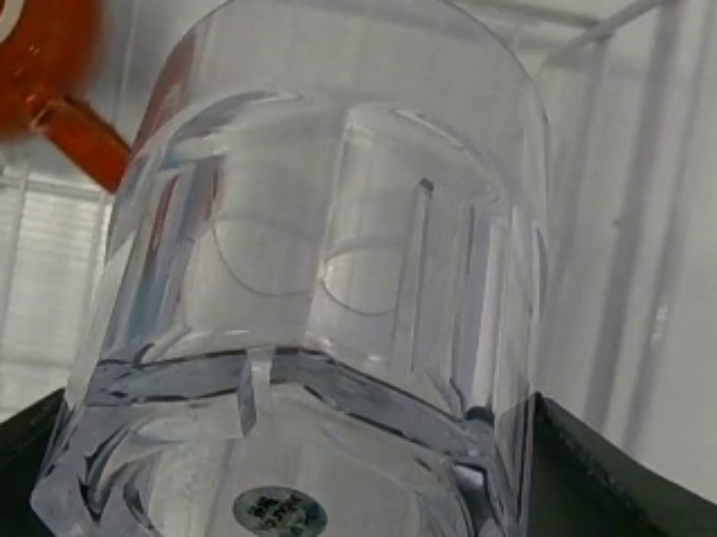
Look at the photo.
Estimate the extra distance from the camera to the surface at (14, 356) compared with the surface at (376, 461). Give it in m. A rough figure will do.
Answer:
0.23
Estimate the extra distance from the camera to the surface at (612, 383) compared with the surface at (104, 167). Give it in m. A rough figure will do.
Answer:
0.11
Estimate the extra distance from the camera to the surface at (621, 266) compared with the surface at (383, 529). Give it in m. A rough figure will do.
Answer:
0.26
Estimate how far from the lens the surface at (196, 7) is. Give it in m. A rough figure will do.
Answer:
0.34
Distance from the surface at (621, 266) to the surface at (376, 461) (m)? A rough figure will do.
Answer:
0.29
